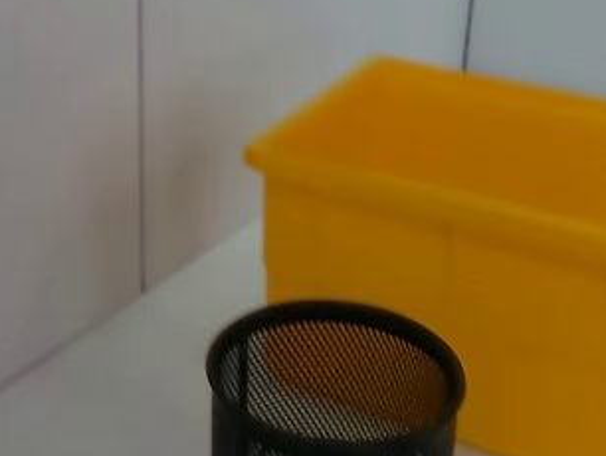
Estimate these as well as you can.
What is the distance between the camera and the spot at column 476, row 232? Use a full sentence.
Looking through the camera, the spot at column 476, row 232 is about 18.6 inches away.
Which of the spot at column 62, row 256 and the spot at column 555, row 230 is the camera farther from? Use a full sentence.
Of the spot at column 62, row 256 and the spot at column 555, row 230, the more distant from the viewpoint is the spot at column 62, row 256.
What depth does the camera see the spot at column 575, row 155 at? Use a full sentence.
The distance from the camera to the spot at column 575, row 155 comes out to 22.7 inches.
